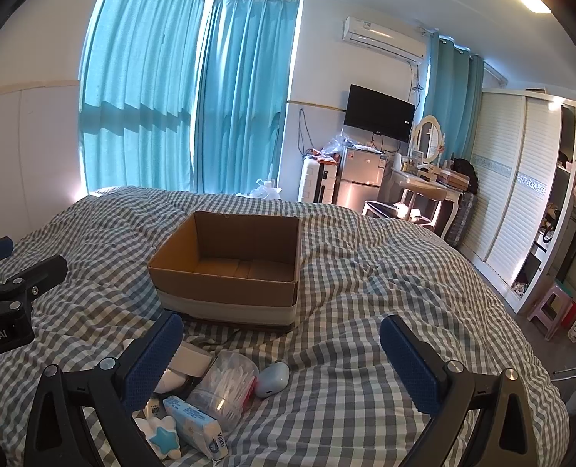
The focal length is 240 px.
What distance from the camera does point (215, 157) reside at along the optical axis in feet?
7.741

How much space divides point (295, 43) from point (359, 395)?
265.6 centimetres

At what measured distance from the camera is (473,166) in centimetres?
214.7

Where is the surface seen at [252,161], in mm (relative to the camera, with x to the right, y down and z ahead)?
(-370, -768, 2434)

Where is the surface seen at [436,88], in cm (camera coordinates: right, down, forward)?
(165.2, -164.2, 189.0)

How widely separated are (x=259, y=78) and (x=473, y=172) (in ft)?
8.439

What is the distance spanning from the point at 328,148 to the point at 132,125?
1659 millimetres

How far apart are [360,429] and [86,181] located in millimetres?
1288

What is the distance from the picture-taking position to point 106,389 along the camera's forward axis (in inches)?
1.63

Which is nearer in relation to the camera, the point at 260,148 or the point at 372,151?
the point at 372,151

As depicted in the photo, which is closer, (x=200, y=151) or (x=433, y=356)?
(x=433, y=356)

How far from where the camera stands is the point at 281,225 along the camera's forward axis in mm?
462

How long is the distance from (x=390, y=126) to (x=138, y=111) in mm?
2235

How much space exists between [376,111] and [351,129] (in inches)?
13.11

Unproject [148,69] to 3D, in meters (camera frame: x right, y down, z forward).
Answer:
(-0.899, -1.100, 1.078)

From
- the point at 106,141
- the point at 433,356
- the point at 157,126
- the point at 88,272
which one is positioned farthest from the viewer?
the point at 157,126

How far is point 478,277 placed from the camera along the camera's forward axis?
1.593 ft

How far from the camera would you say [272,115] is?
7.329 feet

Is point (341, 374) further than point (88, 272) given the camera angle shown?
No

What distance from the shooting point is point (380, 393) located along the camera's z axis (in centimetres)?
18.2

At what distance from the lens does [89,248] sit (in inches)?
14.24

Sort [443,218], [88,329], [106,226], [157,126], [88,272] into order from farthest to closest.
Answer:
[443,218]
[157,126]
[106,226]
[88,272]
[88,329]

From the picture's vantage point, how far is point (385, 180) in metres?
2.276
